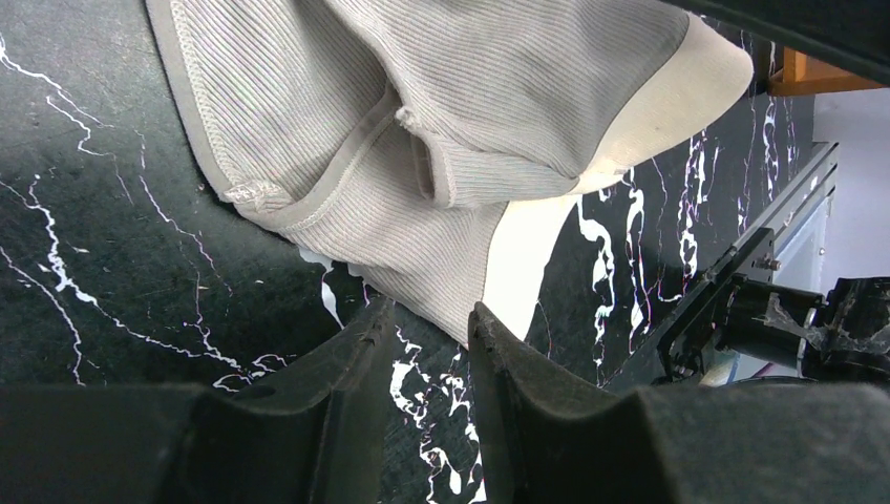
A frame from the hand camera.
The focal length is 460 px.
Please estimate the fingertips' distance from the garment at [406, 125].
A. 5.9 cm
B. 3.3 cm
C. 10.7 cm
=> A
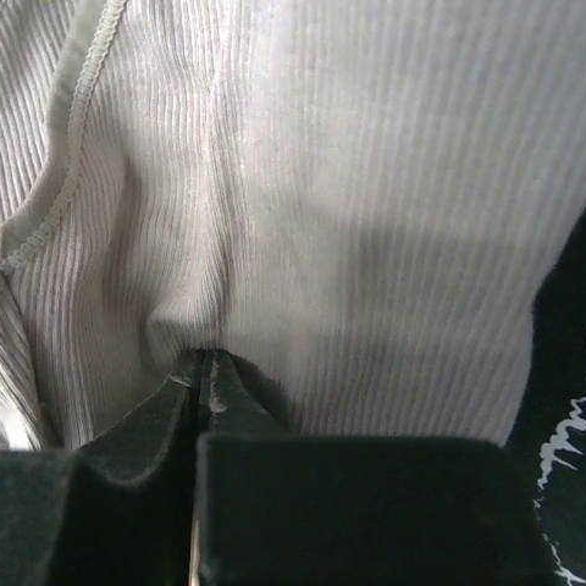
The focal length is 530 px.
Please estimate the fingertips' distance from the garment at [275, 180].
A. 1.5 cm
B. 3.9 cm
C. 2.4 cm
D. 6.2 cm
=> D
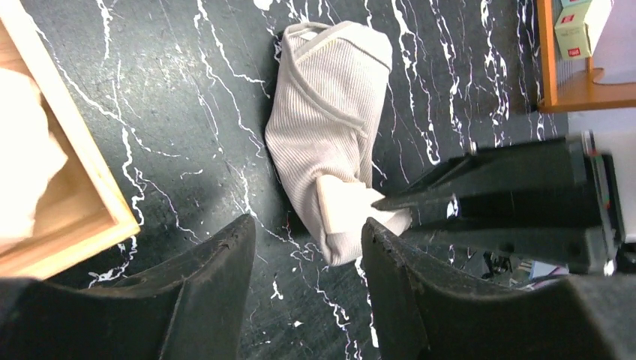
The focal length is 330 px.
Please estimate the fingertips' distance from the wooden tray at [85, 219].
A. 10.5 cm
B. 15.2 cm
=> A
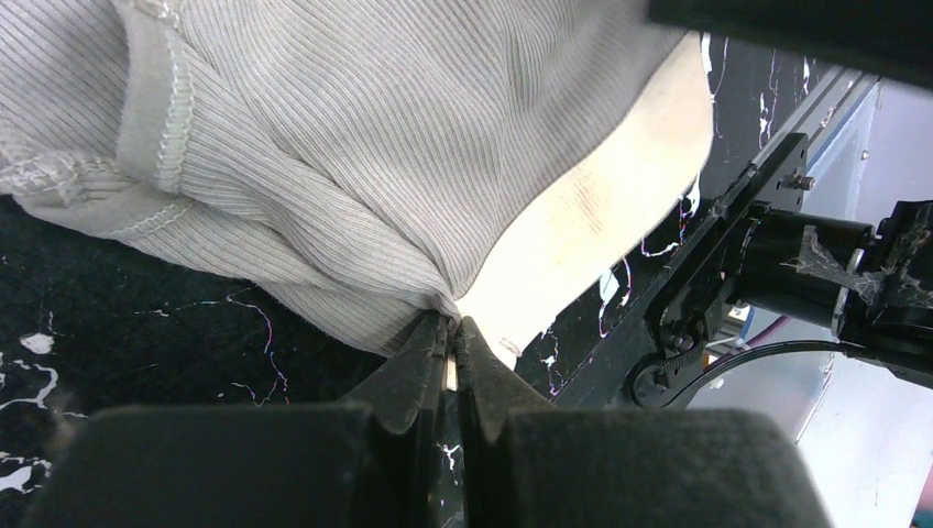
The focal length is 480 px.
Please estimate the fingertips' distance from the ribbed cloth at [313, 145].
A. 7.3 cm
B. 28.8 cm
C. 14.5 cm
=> A
